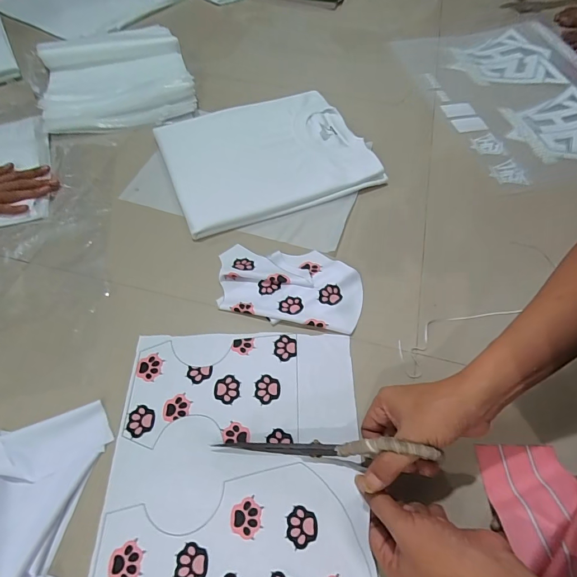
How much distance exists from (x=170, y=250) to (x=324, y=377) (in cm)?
31.5

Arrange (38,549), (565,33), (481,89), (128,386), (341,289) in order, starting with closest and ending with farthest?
(38,549) < (128,386) < (341,289) < (481,89) < (565,33)

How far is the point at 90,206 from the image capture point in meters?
0.640

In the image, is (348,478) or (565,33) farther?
(565,33)

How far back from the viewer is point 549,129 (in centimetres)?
81.5

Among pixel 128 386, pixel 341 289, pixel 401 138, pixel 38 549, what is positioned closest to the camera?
pixel 38 549

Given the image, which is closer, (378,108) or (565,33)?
(378,108)

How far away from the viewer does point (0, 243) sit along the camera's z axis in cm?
58.1

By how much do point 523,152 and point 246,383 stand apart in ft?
2.392

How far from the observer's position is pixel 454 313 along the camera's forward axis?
0.552 metres

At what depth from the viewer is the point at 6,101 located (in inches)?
30.43

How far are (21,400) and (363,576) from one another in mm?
445

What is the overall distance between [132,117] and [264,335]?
22.17 inches

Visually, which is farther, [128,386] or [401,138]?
[401,138]

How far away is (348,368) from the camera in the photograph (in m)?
0.501

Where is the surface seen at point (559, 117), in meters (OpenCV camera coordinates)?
(0.611, -0.384, 0.837)

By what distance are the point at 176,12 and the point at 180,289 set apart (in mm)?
1078

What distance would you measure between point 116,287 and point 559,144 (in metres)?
0.916

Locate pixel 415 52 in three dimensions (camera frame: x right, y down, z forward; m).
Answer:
(0.325, -0.604, 0.954)

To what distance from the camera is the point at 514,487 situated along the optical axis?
0.413m

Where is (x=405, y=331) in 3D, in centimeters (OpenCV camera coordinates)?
(16.7, 6.2, 53.3)

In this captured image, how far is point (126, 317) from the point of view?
53.5cm

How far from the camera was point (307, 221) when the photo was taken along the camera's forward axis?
2.168 ft
